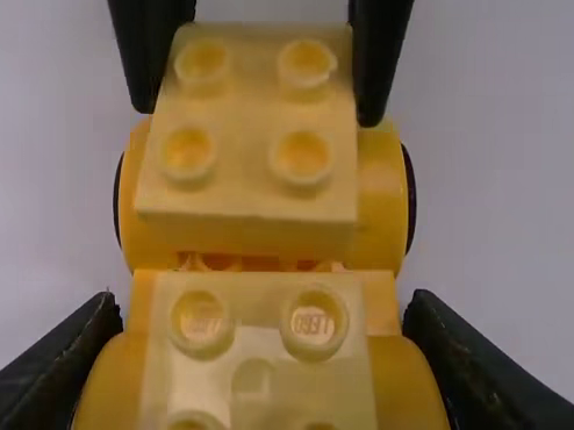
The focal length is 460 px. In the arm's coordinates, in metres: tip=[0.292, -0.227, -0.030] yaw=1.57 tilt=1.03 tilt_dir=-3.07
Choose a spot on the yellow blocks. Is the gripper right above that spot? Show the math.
Yellow blocks: pixel (246, 186)
Where the gripper would land: (254, 320)
Gap right in the image ~ 0.005 m
Gap up in the image ~ 0.009 m
Image right, in the arm's axes = (cos(yaw), sin(yaw)) = (cos(1.57), sin(1.57)) = (0.001, 1.000)
Image up, in the arm's axes = (-sin(yaw), cos(yaw)) = (-1.000, 0.001)
Move = gap right * image right + gap up * image up = 0.005 * (0.001, 1.000) + 0.009 * (-1.000, 0.001) = (-0.009, 0.005) m
New position = tip + move = (0.292, -0.227) + (-0.009, 0.005) = (0.283, -0.222) m
Distance to move = sqrt((-0.009)**2 + 0.005**2) = 0.010 m
Lined up (within 0.02 m)? 0.010 < 0.02, so yes
